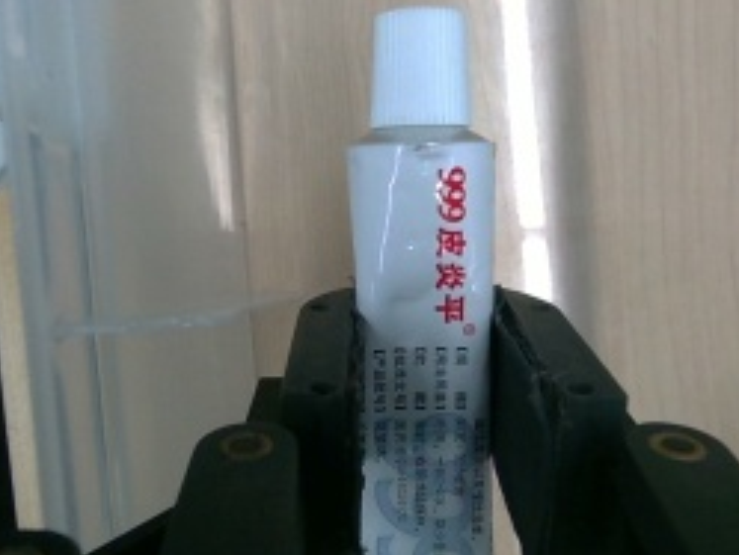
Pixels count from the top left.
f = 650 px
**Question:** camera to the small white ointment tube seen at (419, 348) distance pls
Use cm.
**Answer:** around 9.3 centimetres

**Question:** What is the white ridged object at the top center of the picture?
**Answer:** A screw cap

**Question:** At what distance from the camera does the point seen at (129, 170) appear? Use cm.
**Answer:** around 18.1 centimetres

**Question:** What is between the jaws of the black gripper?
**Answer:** A white ointment tube

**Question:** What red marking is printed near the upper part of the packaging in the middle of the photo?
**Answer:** It has the number 999 followed by Chinese characters in red.

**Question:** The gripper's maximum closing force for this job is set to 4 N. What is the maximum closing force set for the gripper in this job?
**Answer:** The maximum closing force is set to 4 N.

